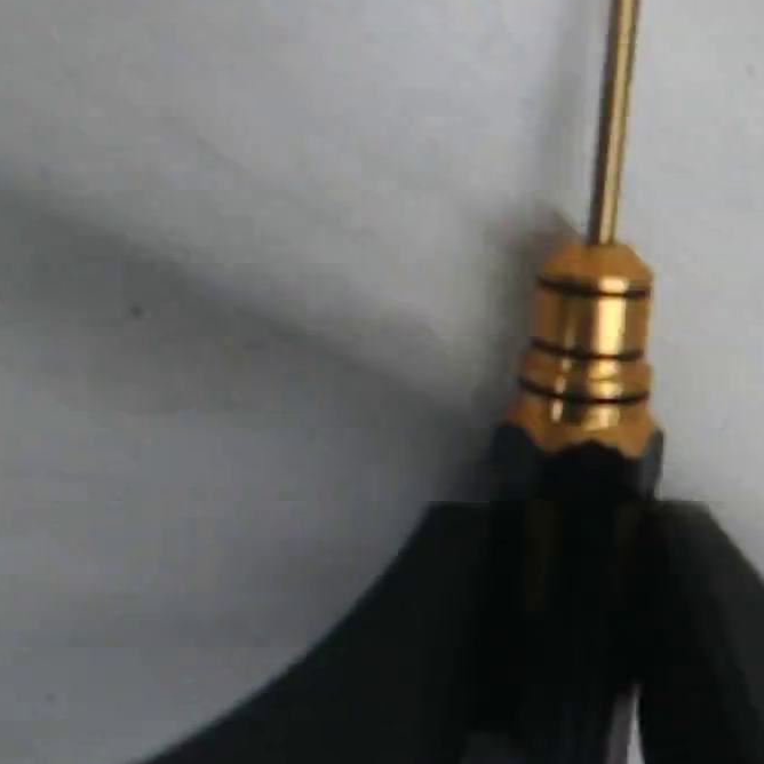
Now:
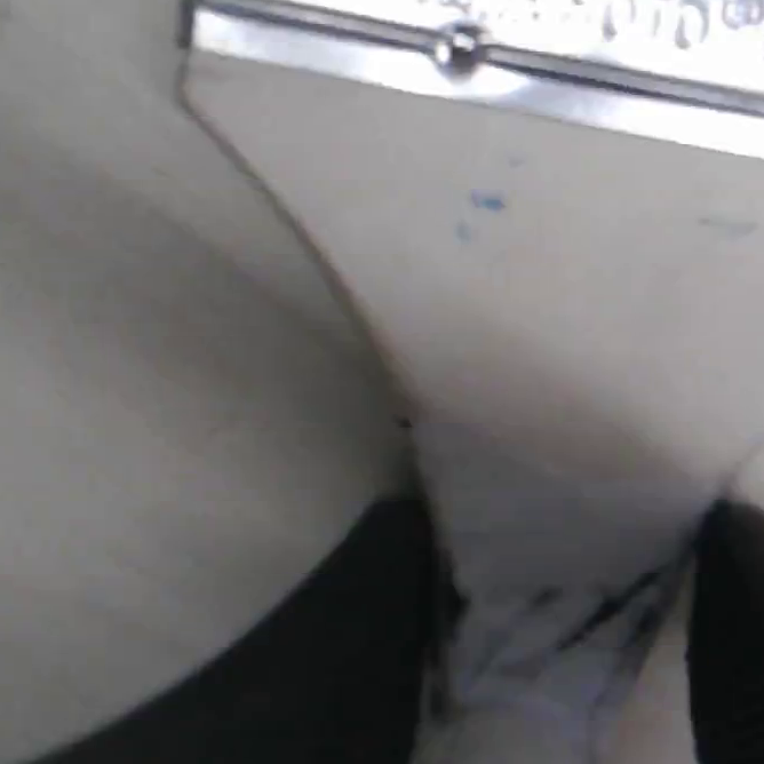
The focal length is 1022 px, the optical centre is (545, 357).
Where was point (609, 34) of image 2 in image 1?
out of view
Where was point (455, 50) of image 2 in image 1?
out of view
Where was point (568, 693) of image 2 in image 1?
out of view
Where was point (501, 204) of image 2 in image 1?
out of view
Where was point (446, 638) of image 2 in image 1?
moved
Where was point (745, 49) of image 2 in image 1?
out of view
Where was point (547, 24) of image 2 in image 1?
out of view
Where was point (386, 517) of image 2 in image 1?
on the gripper
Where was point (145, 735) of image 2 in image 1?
on the gripper
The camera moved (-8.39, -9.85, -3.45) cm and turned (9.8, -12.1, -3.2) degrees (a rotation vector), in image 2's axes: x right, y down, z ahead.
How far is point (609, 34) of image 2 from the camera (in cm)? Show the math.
In image 1: out of view, so can't triangulate
Estimated depth ≈ 9.8 cm
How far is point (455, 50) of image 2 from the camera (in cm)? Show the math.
In image 1: out of view, so can't triangulate
Estimated depth ≈ 9.8 cm
